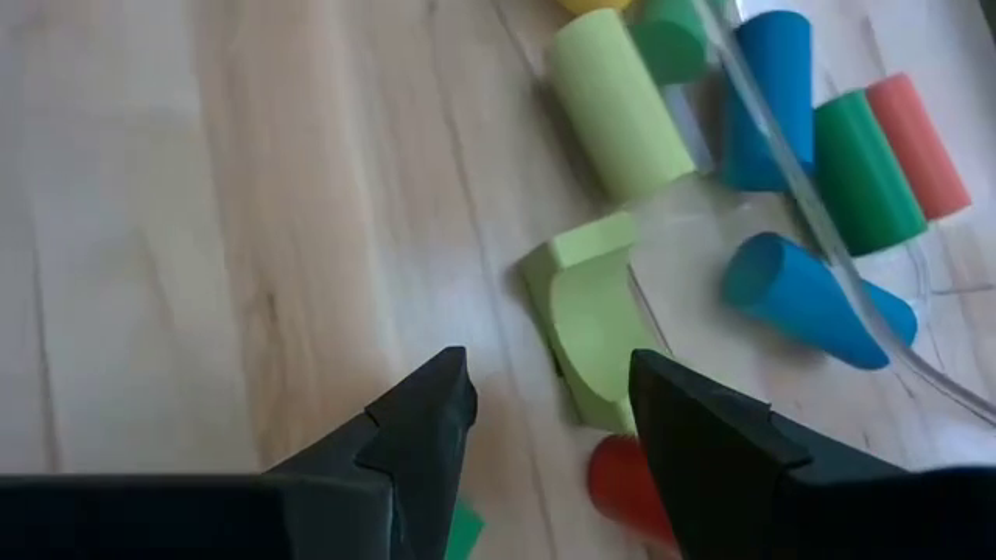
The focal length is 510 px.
[request] Calculate the gripper-frame translation, excluding approach, that aligns the gripper with the light green cylinder near (599, 77).
[reply] Go 2.0 cm to the right and 6.1 cm up.
